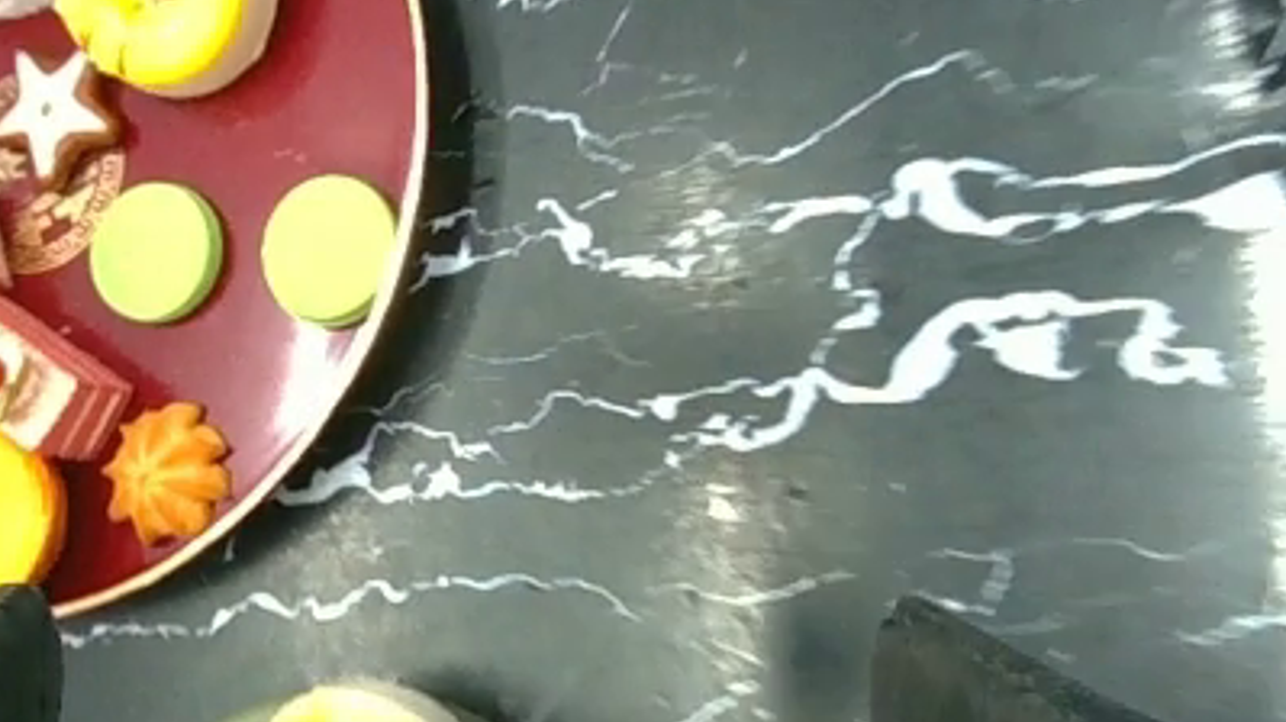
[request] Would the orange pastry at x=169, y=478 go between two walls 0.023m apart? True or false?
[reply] False
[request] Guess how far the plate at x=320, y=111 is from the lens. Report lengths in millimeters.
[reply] Roughly 431mm
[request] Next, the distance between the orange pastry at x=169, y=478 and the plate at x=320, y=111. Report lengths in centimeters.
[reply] Roughly 12.2cm
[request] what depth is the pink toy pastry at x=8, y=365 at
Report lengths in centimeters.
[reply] Roughly 41.7cm
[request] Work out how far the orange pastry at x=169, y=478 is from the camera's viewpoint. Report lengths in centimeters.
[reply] Roughly 42.7cm
